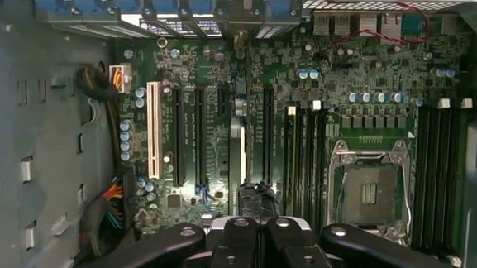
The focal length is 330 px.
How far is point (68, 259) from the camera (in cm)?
22.0
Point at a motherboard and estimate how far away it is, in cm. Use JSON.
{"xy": [304, 116], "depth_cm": 29.6}
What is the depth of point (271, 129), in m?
0.297
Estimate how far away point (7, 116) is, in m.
0.164
